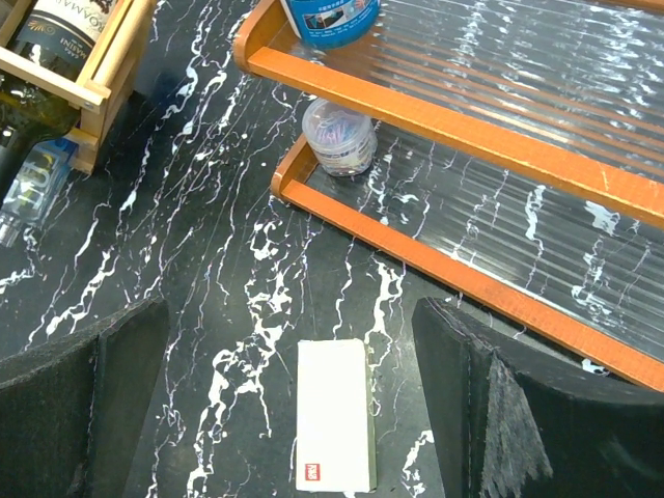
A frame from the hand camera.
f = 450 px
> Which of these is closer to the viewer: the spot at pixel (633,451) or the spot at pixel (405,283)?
the spot at pixel (633,451)
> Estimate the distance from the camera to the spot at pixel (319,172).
18.0 inches
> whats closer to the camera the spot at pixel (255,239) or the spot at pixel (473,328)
the spot at pixel (473,328)
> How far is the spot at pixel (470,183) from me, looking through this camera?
16.4 inches
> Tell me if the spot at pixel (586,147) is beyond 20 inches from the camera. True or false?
false
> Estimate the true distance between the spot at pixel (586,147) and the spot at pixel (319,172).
10.2 inches
